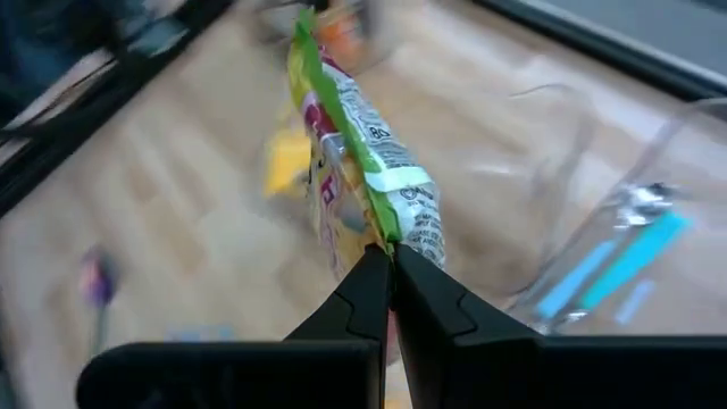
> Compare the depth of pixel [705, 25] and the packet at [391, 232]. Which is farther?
pixel [705, 25]
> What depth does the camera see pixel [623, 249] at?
12.3 inches
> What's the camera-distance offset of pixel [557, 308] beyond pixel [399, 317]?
8.3 inches
